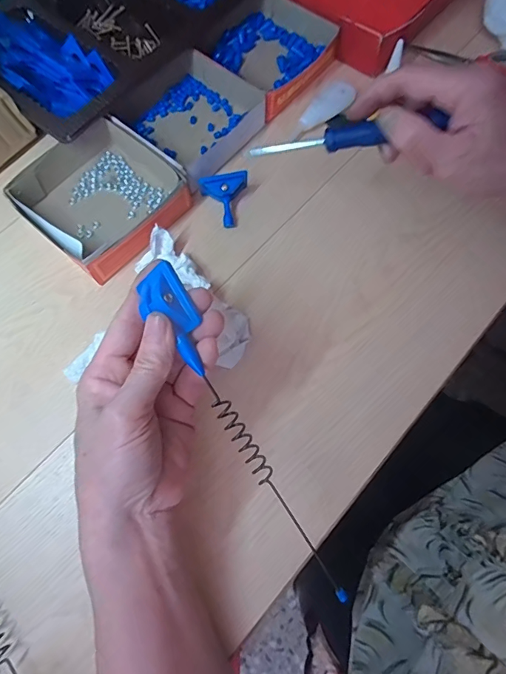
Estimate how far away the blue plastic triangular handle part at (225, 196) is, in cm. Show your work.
Endpoints: (226, 173), (226, 228)
Real span ~ 5.1 cm
Apparent span = 228 - 173 = 55 px
Focal length ~ 430 px
Depth = focal length * real span / apparent span = 430 * 5.1 / 55 = 39.9 cm
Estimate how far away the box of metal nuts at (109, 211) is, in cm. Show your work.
Endpoints: (49, 242), (157, 148)
Real span ~ 13.2 cm
Apparent span = sqrt((157 - 49)**2 + (242 - 148)**2) = 143 px
Depth = focal length * real span / apparent span = 430 * 13.2 / 143 = 39.7 cm
